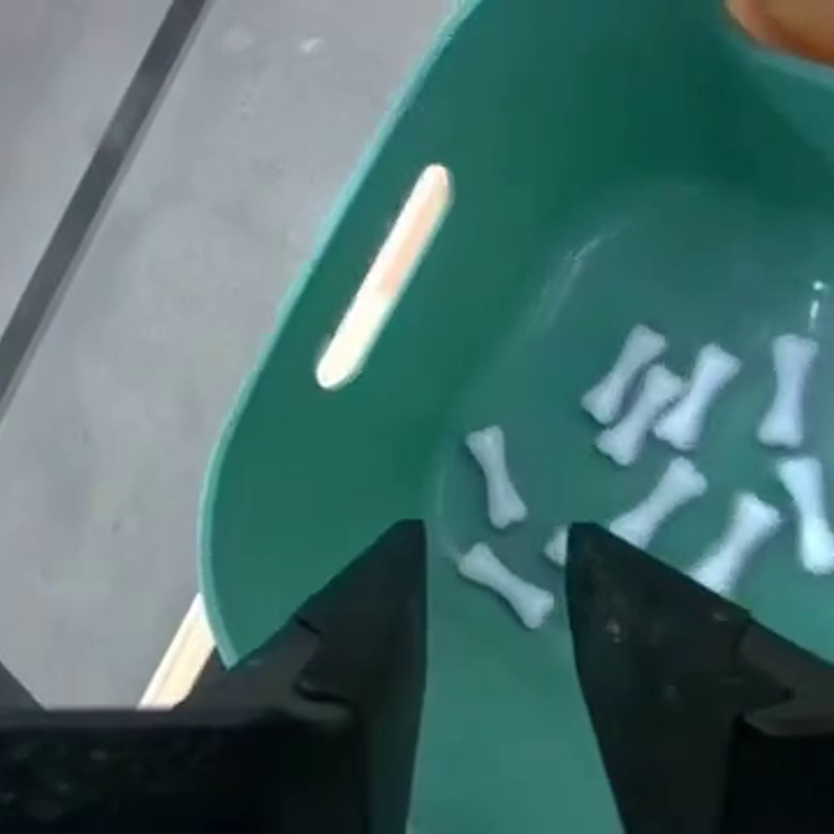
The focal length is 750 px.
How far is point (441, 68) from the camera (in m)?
0.127
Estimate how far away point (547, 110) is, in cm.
14.9
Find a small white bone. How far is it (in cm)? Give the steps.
Position in the image: (483, 568)
Edges: (466, 553), (545, 615)
Size in pixels = √((545 - 466)² + (615 - 553)²) = 100 px
Physical size ≈ 2.4 cm
Distance from the camera = focal length × physical size / size in pixels = 750 × 2.4 / 100 = 18.0 cm
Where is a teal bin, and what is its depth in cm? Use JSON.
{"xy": [684, 177], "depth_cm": 17.7}
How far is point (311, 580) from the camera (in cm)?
14.8
